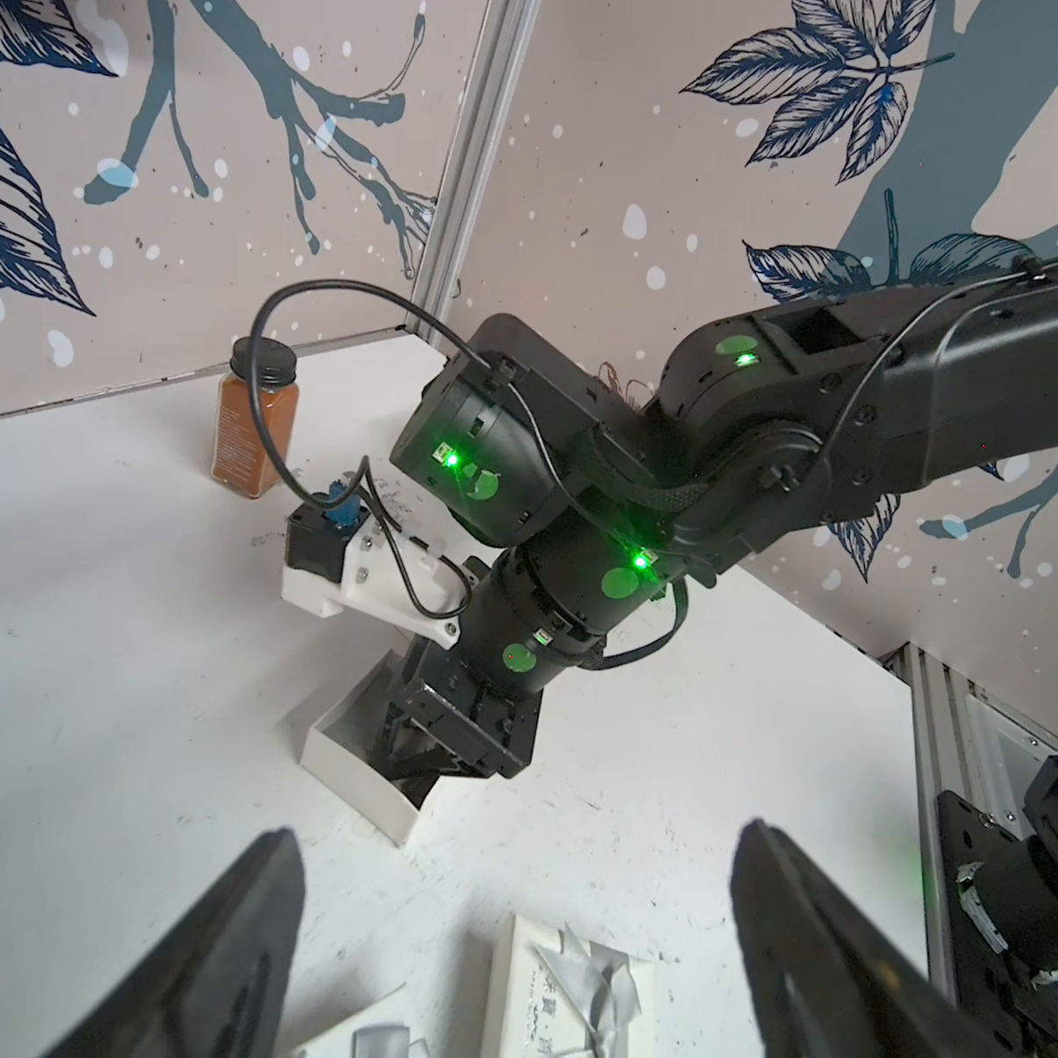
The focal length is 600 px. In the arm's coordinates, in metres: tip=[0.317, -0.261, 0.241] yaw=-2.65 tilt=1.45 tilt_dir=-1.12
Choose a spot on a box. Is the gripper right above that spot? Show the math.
Box: at (534, 1023)
Where the gripper would land: below the image
Gap right in the image ≈ 0.079 m
Gap up in the image ≈ 0.043 m
Image right, in the arm's axes = (cos(yaw), sin(yaw)) = (cos(-2.65), sin(-2.65)) = (-0.882, -0.472)
Image up, in the arm's axes = (-sin(yaw), cos(yaw)) = (0.472, -0.882)
Move = gap right * image right + gap up * image up = 0.079 * (-0.882, -0.472) + 0.043 * (0.472, -0.882) = (-0.049, -0.075) m
Target = tip + move = (0.317, -0.261) + (-0.049, -0.075) = (0.268, -0.336) m
Distance to move = sqrt((-0.049)^2 + (-0.075)^2) = 0.090 m
Lined up (within 0.02 m)? 0.090 >= 0.02, so no
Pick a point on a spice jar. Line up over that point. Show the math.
Spice jar: at (247, 472)
Where the gripper would land: below the image
Gap right in the image ≈ -0.144 m
Gap up in the image ≈ 0.335 m
Image right, in the arm's axes = (cos(yaw), sin(yaw)) = (cos(-2.65), sin(-2.65)) = (-0.882, -0.472)
Image up, in the arm's axes = (-sin(yaw), cos(yaw)) = (0.472, -0.882)
Move = gap right * image right + gap up * image up = -0.144 * (-0.882, -0.472) + 0.335 * (0.472, -0.882) = (0.285, -0.228) m
Target = tip + move = (0.317, -0.261) + (0.285, -0.228) = (0.602, -0.489) m
Distance to move = sqrt(0.285^2 + (-0.228)^2) = 0.365 m
Already lined up (within 0.02 m)? 0.365 >= 0.02, so no
